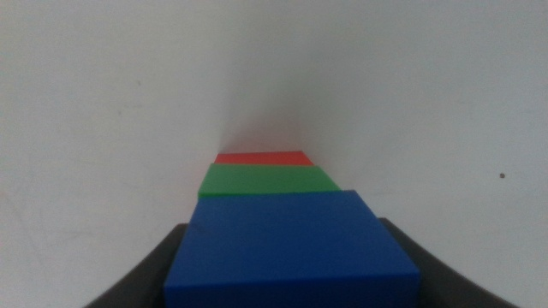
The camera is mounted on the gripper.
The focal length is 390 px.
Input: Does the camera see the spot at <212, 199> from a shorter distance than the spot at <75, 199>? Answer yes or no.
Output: Yes.
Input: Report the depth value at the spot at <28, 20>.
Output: 0.210 m, roughly.
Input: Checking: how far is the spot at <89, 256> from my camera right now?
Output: Roughly 0.233 m from the viewpoint.
